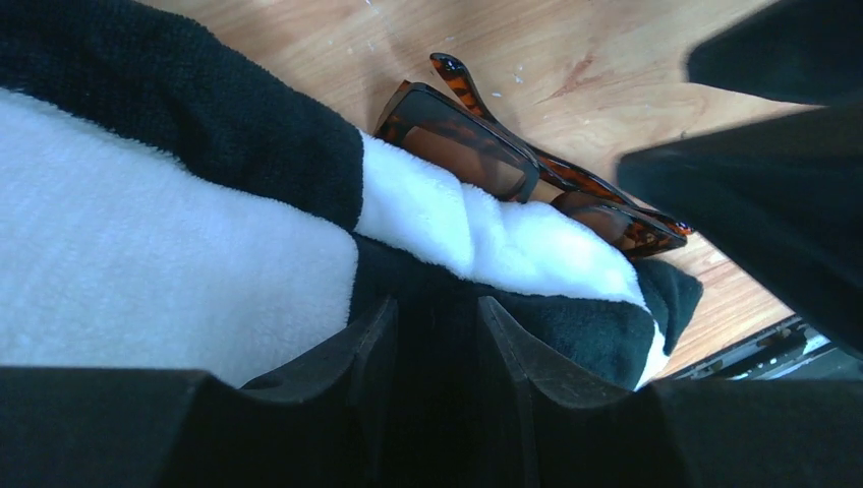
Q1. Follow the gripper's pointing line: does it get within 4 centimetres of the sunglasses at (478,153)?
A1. Yes

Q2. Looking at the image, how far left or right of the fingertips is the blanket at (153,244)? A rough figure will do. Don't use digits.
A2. Six centimetres left

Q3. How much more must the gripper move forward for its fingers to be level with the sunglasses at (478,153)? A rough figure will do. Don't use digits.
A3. Five centimetres

